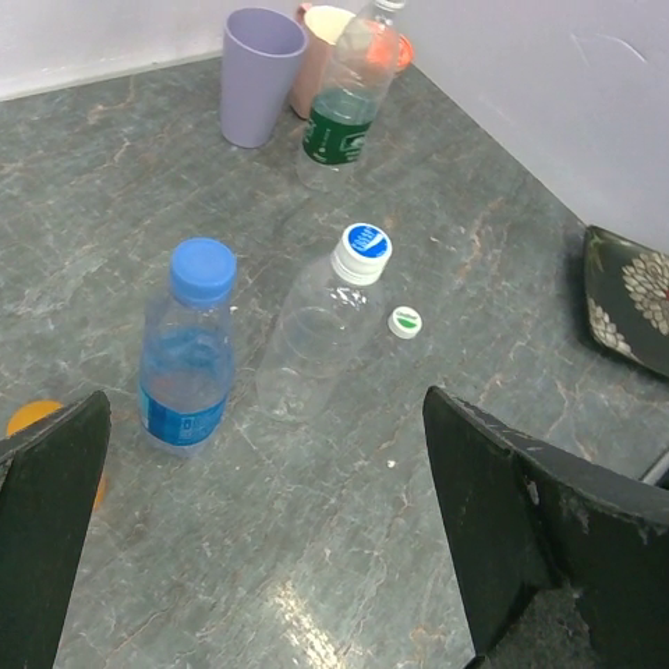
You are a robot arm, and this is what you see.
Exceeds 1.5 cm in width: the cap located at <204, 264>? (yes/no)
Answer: Yes
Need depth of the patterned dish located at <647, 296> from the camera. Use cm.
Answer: 65.5 cm
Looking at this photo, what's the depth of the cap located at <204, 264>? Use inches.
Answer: 10.5 in
